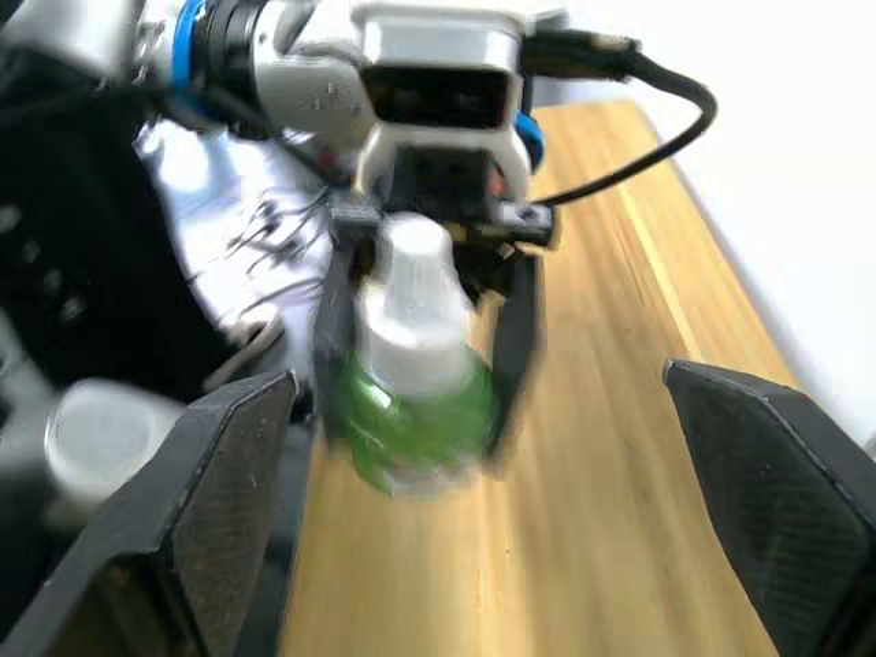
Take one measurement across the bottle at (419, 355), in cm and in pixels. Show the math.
Real span ≈ 3.7 cm
Edges: (349, 355), (478, 355)
Span in pixels = 478 − 349 = 129 px
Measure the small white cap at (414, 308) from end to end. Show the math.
Real span ≈ 4.5 cm
Edges: (414, 214), (414, 393)
Span in pixels = 393 − 214 = 179 px
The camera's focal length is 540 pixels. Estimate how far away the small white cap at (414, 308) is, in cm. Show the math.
Distance = focal length × real span / span in pixels = 540 × 4.5 / 179 = 13.6 cm
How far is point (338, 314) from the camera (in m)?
0.166
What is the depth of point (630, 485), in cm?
28.6
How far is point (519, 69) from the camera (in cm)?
14.2
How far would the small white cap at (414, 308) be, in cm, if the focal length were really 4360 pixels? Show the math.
Distance = focal length × real span / span in pixels = 4360 × 4.5 / 179 = 109.6 cm
